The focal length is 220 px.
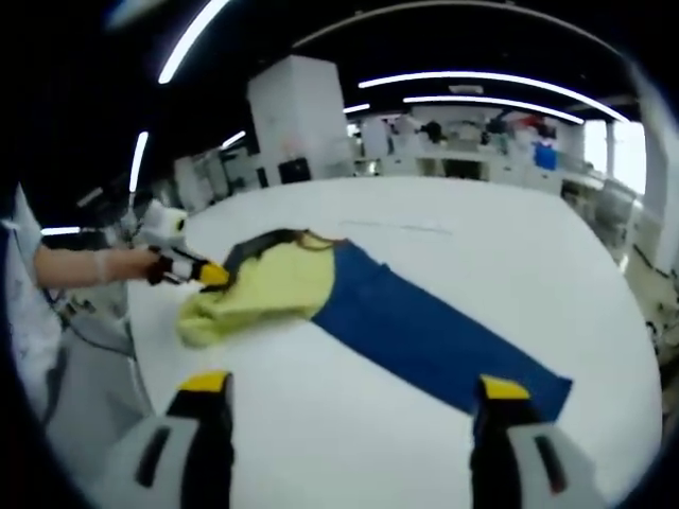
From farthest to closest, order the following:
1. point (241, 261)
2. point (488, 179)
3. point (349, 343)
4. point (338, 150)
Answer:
point (338, 150)
point (488, 179)
point (241, 261)
point (349, 343)

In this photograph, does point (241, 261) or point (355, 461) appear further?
point (241, 261)

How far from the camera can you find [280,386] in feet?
0.69

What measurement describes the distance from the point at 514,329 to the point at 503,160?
7.263ft

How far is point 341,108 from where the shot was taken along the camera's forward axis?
9.025 feet

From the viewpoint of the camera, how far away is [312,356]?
0.24 m

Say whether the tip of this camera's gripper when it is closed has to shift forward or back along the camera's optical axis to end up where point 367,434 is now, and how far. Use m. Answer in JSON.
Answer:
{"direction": "forward", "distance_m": 0.029}

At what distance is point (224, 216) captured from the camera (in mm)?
1047

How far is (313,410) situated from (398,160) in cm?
247.1

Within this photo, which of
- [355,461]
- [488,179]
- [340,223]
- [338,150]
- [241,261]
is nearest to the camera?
[355,461]

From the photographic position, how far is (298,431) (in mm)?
165

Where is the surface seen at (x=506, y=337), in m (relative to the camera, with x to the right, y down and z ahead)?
(0.183, 0.074, 0.205)

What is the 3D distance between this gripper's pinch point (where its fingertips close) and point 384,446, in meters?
0.09

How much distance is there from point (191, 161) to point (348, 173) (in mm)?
4545

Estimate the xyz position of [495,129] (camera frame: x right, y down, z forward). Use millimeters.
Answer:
(3723, -3670, 3842)

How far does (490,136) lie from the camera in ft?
13.15

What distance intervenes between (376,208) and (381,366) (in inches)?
20.53

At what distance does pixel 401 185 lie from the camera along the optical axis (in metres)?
0.89

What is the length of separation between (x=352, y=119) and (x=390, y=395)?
247.32 inches

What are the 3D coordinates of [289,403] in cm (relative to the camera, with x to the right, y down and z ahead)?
(-6.1, 13.0, 19.1)

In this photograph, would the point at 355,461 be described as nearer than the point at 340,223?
Yes

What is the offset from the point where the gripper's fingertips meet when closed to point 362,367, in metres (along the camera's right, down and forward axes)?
(0.002, 0.043, 0.091)

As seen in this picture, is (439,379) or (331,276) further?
(331,276)

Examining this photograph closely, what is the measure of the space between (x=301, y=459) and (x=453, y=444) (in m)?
0.13

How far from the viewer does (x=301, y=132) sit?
239.1 cm

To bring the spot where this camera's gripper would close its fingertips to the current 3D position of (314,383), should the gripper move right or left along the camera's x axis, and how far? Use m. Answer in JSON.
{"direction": "left", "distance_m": 0.047}

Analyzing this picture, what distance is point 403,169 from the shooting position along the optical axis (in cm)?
218.5
